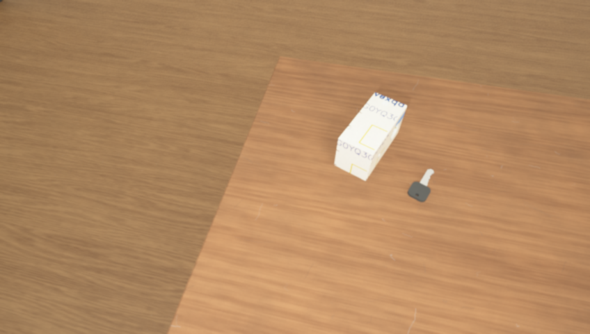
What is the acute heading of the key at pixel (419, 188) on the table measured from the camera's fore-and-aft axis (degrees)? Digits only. 34
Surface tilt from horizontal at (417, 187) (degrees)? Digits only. 0
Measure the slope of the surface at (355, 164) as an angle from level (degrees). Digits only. 90
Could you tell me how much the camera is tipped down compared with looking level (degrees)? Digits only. 52
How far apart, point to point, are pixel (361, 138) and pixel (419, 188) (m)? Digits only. 0.088
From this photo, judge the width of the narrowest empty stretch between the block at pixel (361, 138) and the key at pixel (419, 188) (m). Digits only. 0.046
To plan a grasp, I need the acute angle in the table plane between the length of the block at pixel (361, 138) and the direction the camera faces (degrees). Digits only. 33
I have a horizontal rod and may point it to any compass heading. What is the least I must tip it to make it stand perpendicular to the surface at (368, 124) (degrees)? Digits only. 90
